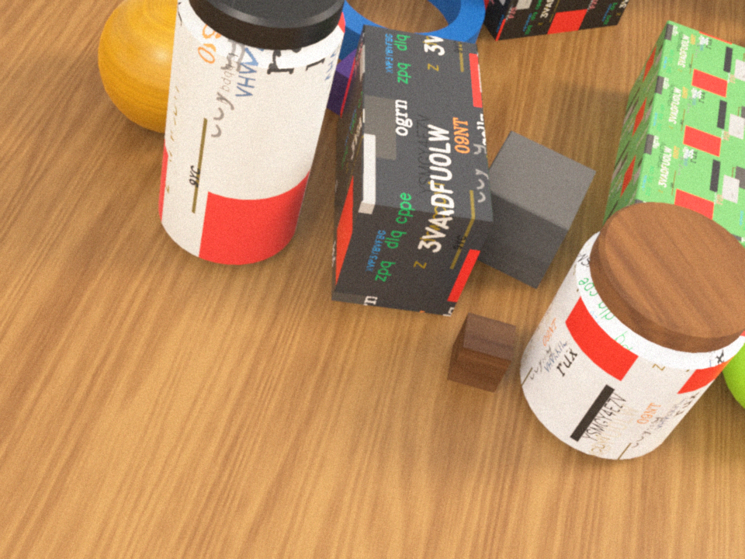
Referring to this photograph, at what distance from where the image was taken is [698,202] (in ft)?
1.792

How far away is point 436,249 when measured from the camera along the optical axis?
1.646 ft

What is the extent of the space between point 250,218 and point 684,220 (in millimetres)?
193

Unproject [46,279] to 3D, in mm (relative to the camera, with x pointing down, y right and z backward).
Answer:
(0, -150, -505)

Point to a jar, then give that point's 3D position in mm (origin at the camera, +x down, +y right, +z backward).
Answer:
(637, 330), at (20, 107, -440)

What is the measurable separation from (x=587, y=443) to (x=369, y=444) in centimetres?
9.9

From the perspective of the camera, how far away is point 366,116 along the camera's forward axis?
51.0cm

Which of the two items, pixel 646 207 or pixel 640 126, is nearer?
pixel 646 207

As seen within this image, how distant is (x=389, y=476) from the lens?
1.572 feet

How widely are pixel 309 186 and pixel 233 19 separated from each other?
16.7cm

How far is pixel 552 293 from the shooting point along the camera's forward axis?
56.7cm

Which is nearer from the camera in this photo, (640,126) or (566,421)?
(566,421)

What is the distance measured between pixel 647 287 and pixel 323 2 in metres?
0.172

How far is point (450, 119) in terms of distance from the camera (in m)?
0.522

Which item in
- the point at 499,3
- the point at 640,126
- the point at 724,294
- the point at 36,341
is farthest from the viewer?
the point at 499,3

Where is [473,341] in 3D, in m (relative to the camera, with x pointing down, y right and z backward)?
(0.029, 0.046, -0.500)

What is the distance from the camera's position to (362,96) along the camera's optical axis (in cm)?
52.0

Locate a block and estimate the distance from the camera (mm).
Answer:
[531, 207], 532 mm

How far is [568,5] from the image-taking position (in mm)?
689
